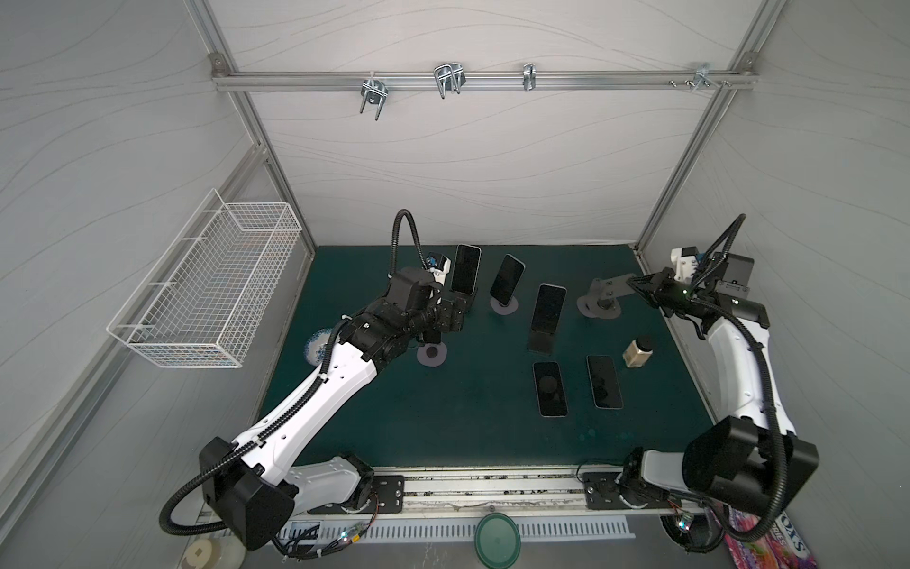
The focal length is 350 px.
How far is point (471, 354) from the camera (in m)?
0.97
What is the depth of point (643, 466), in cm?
65.6
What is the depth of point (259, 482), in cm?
37.7
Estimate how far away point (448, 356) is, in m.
0.97
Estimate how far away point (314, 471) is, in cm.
55.0
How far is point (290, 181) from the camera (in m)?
1.06
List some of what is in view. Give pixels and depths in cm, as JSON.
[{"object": "centre cracked phone", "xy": [547, 374], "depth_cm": 93.9}, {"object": "white wire basket", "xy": [205, 304], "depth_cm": 69.5}, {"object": "grey round stand", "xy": [431, 354], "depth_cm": 97.8}, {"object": "green round lid", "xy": [497, 535], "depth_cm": 61.9}, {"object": "black stand", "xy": [536, 344], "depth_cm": 101.1}]
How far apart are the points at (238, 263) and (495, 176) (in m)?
0.71
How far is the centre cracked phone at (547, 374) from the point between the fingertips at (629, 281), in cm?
32.8
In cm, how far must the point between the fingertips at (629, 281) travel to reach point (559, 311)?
20.0
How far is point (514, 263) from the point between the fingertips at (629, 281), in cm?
30.2
